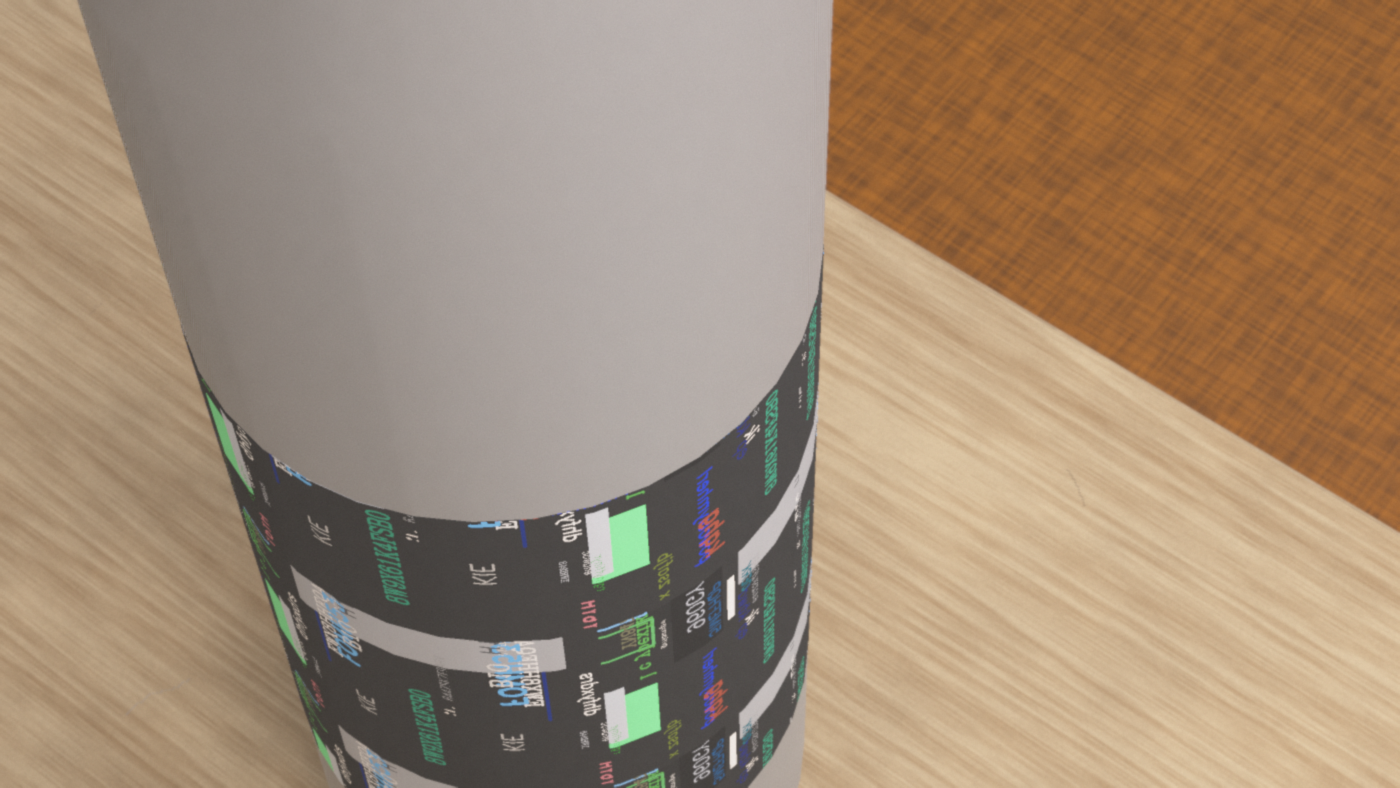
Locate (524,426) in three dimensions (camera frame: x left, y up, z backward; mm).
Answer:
(21, -4, -319)

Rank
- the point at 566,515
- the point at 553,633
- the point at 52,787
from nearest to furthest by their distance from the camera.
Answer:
the point at 566,515 < the point at 553,633 < the point at 52,787

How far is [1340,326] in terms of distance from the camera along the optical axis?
1.27 metres

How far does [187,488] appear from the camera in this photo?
20.52 inches

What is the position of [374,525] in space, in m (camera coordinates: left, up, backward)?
(0.042, -0.017, -0.343)

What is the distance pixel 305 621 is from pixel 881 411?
6.78 inches

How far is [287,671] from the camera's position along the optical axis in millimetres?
499

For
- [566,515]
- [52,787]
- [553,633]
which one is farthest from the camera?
[52,787]

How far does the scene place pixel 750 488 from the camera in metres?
0.36

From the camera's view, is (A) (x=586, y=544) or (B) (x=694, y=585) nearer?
(A) (x=586, y=544)

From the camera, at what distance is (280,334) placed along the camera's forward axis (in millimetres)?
311

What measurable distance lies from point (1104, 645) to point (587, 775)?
13.4 centimetres

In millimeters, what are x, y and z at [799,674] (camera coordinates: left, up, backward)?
(-17, -47, -442)

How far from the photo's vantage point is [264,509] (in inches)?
14.29

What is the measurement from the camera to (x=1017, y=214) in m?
1.31

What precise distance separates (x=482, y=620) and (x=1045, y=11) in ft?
3.50

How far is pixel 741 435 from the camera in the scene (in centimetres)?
34.7

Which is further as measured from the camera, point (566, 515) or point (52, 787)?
point (52, 787)

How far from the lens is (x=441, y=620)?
361 millimetres

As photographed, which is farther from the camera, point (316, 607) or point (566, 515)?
point (316, 607)

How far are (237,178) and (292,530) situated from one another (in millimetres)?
84

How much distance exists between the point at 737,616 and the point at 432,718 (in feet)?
0.15

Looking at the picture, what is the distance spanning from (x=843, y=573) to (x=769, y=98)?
22.4 cm
